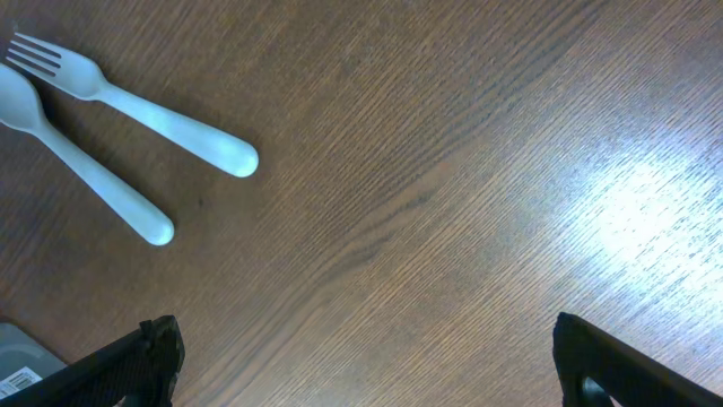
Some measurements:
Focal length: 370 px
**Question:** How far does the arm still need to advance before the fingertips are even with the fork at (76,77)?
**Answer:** 162mm

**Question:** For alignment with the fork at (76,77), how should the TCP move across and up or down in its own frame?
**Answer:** 175mm to the left; 48mm up

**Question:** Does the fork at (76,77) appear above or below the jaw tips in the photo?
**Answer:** above

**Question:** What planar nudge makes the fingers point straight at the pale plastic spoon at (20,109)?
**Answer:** 213mm to the left; 30mm up

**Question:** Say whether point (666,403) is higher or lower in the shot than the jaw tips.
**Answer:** lower

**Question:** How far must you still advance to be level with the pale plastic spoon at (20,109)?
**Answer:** 158mm

